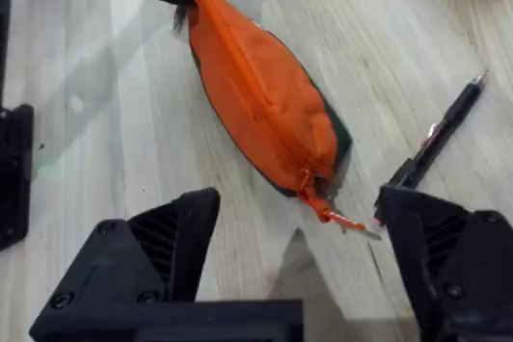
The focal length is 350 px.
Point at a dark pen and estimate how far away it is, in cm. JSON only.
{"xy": [407, 177], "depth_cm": 26.6}
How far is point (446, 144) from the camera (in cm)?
27.1
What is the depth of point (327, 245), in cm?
28.2
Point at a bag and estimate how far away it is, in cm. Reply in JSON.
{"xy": [283, 124], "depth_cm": 24.0}
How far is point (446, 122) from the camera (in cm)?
26.7
